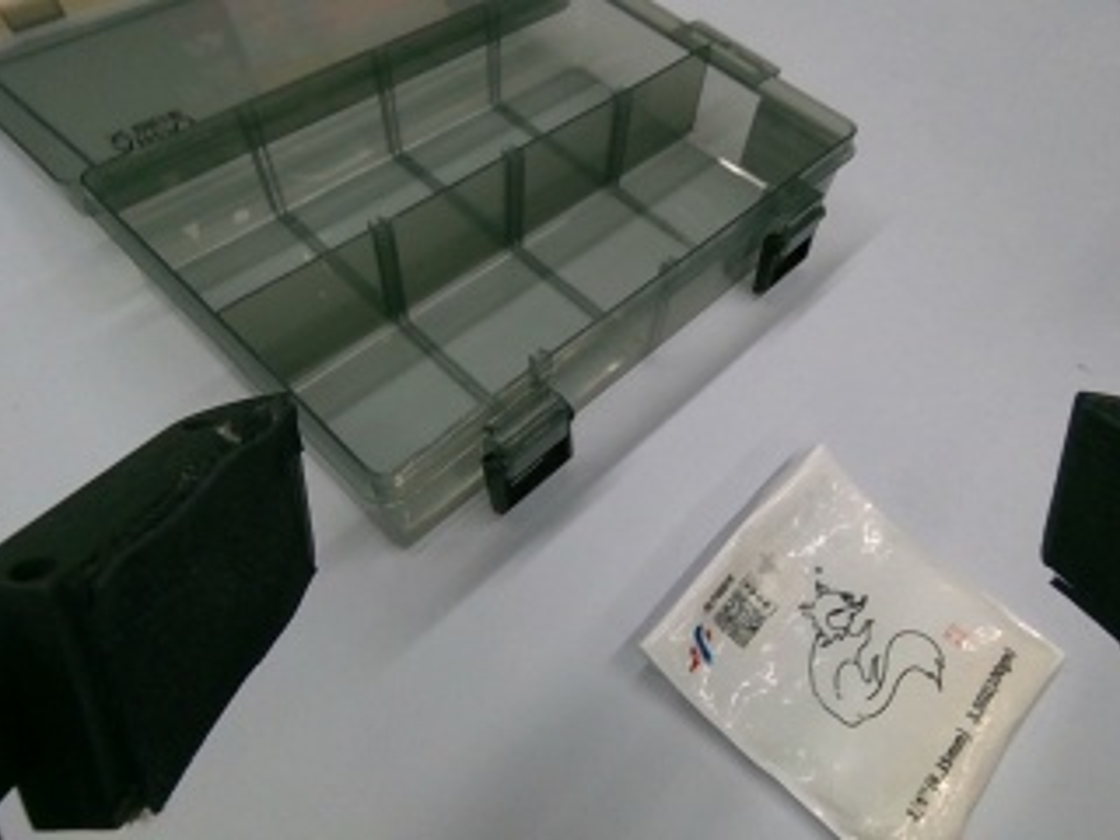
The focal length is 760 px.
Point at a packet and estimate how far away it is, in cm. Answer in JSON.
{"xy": [852, 659], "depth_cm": 19.0}
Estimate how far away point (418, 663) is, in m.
0.18
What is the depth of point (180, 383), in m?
0.21
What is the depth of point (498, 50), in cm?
28.6
